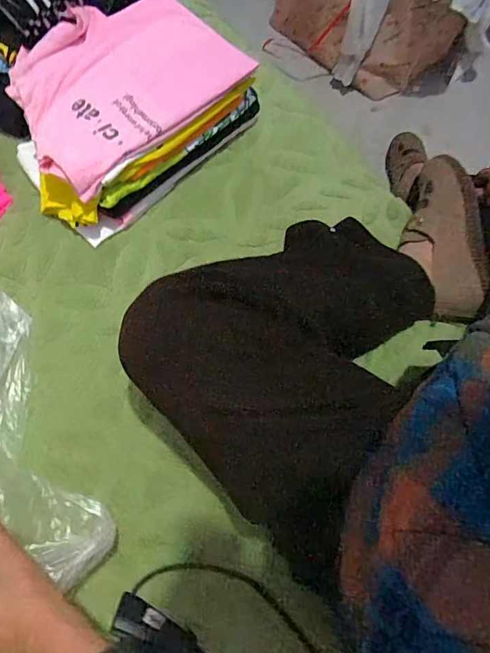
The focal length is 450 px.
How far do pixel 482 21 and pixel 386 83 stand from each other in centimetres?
20.8

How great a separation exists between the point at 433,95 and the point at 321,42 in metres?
0.308

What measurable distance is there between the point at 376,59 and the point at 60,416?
1.034m

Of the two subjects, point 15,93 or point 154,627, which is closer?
point 154,627

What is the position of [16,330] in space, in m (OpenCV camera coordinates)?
(-0.297, 0.004, 0.543)

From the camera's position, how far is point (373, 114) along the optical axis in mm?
1169

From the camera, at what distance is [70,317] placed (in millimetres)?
556

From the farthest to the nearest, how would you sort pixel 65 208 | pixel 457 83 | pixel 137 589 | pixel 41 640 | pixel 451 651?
pixel 457 83, pixel 65 208, pixel 137 589, pixel 41 640, pixel 451 651

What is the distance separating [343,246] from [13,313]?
42.5 centimetres

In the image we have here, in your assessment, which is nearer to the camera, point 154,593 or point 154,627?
point 154,627

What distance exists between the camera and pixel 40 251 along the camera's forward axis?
0.572 metres

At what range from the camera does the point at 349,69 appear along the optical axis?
1.100 meters

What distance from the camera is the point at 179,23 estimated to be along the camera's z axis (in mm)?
560

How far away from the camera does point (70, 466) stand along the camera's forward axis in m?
0.513

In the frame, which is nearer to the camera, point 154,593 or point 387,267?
point 154,593

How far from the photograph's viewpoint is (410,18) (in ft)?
3.109

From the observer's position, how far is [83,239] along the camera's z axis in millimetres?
569

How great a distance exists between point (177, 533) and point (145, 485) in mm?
60

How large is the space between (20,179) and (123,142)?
0.211 metres

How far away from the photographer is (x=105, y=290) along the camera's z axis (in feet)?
1.848

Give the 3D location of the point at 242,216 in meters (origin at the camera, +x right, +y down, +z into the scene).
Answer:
(-0.010, -0.149, 0.598)

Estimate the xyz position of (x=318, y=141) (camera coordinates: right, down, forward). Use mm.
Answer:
(99, -273, 666)

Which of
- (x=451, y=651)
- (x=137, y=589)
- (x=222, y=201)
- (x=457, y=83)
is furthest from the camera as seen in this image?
(x=457, y=83)
